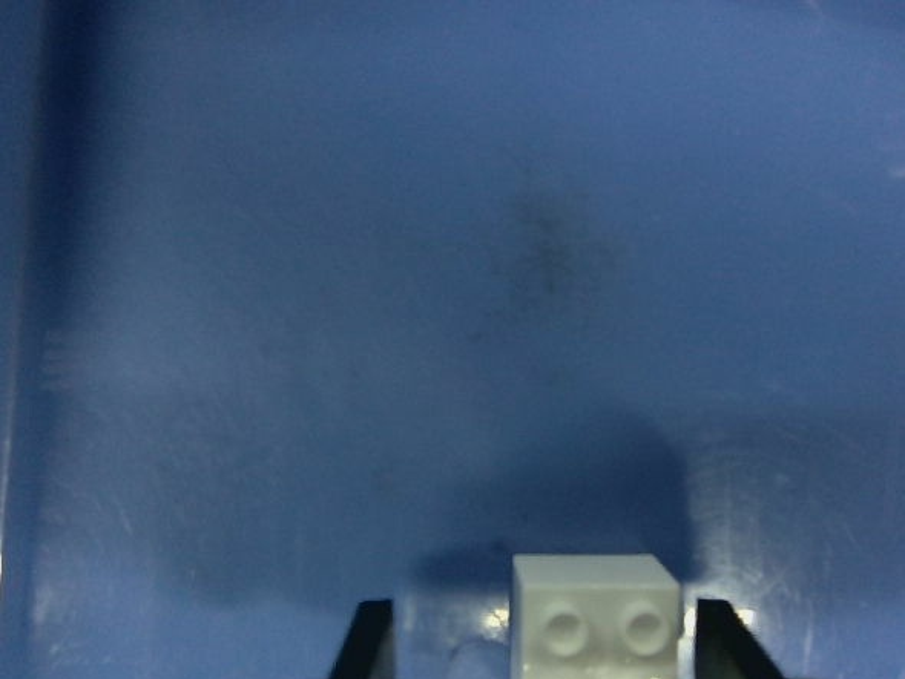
How far into the scene is the block, counting from the camera? Reply in plain English.
Answer: From where the picture was taken, the block is about 14.1 centimeters away.
For alignment with the block, what lateral step should the arm take? Reply in plain English.
Answer: In the left-right direction, the block is displaced from the claw by 0.7 centimeters to the right.
In the gripper frame, how far must I translate up or down so I'm aligned with the block? Reply in plain English.
Answer: In the wrist view, the vertical jog that puts the tool tip in line with the block is 1.1 centimeters up.
